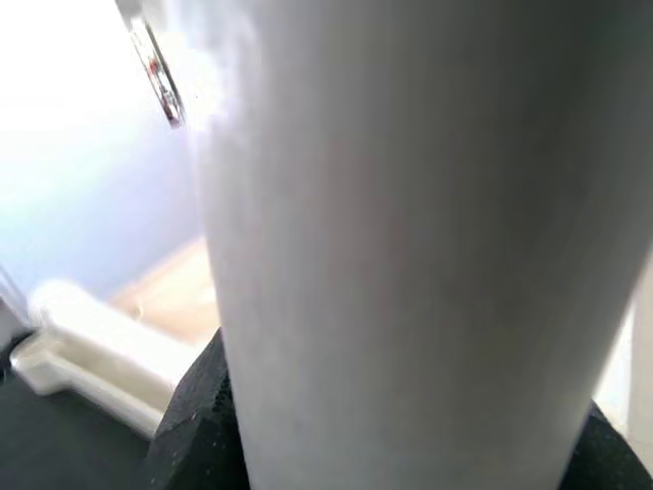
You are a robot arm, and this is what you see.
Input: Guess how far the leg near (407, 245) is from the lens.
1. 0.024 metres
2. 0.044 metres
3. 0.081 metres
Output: 2. 0.044 metres
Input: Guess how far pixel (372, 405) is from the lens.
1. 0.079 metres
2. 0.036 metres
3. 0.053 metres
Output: 3. 0.053 metres
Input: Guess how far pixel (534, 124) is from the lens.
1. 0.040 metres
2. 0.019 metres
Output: 1. 0.040 metres
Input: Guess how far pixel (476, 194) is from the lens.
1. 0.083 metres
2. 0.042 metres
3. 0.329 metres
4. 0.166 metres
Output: 2. 0.042 metres
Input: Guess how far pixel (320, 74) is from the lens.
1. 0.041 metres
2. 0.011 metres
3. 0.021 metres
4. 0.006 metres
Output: 1. 0.041 metres
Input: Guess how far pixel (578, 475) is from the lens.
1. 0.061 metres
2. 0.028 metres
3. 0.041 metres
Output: 1. 0.061 metres
